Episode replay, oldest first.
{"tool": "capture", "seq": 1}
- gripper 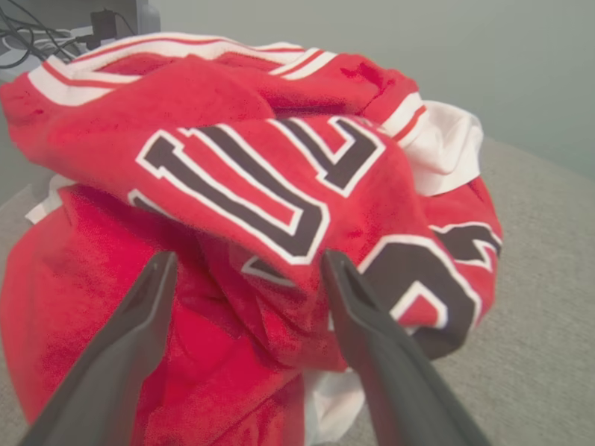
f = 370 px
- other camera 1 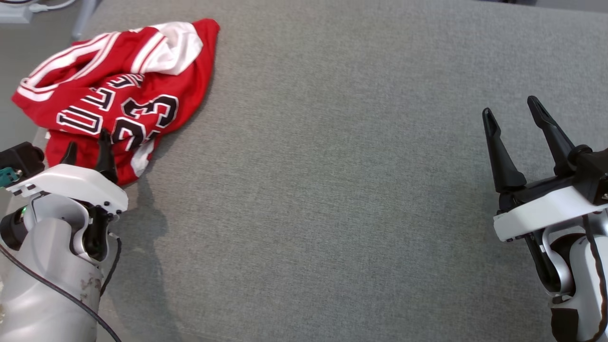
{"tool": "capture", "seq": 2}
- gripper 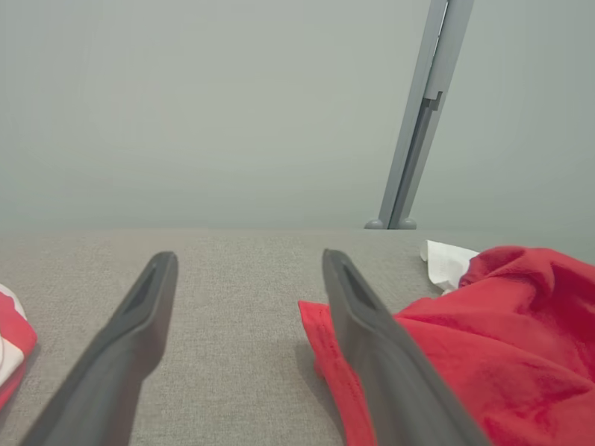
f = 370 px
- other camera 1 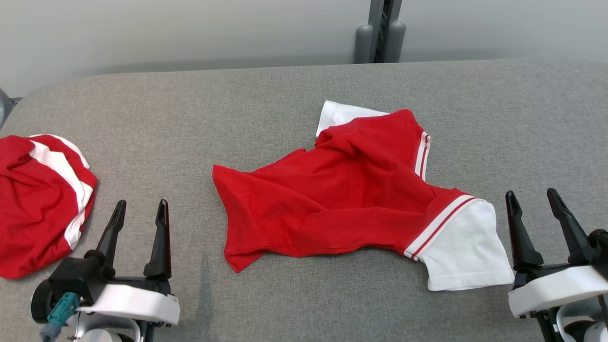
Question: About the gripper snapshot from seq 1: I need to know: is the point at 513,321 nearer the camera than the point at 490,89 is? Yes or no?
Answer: Yes.

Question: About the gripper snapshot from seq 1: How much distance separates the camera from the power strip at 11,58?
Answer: ~33.9 inches.

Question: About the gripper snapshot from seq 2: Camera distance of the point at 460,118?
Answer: ~29.0 inches.

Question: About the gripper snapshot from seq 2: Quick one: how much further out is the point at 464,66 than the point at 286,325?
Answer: ~15.6 inches.

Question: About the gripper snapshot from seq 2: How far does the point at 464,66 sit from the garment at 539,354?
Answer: ~23.5 inches.

